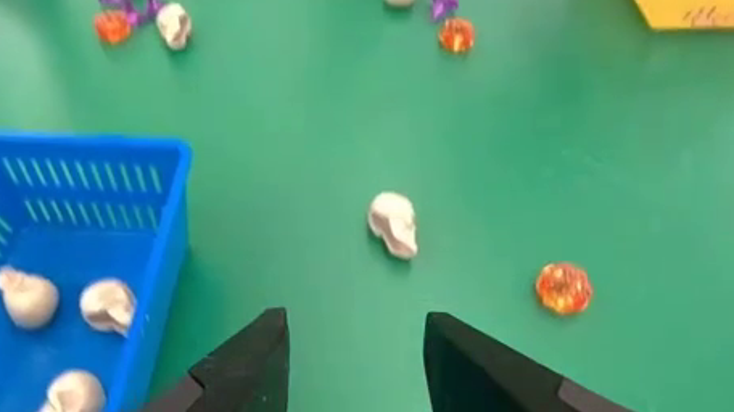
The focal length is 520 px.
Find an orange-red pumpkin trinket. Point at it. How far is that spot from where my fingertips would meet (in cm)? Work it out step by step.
Where the fingertips would meet: at (360, 333), depth ~ 10.9 cm
Orange-red pumpkin trinket: at (562, 288), depth ~ 24.5 cm
Forward = object depth - fingertip depth = 24.5 - 10.9 = 13.6 cm
Right of the fingertips ~ 10.8 cm
Down from the fingertips ~ 0.2 cm
Distance = sqrt(forward**2 + right**2 + down**2) = sqrt(13.6**2 + 10.8**2 + 0.2**2) = 17.4 cm
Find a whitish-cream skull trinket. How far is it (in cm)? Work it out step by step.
Position in the image: (393, 224)
Opposite edges: (389, 191), (394, 257)
Span in the image = sqrt((394 - 389)**2 + (257 - 191)**2) = 66 px
Actual span ~ 3.3 cm
Distance from the camera = focal length * actual span / span in the image = 520 * 3.3 / 66 = 26.0 cm
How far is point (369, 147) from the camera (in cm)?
30.3
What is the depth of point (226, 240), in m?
0.269
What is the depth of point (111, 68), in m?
0.347
